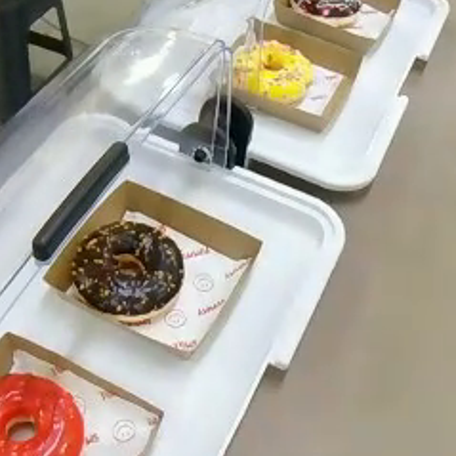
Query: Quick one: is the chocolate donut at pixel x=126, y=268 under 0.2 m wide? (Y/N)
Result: Y
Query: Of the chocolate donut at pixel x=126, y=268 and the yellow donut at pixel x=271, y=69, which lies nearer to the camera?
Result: chocolate donut
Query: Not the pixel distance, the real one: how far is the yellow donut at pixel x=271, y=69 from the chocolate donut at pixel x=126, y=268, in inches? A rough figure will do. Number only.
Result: 13
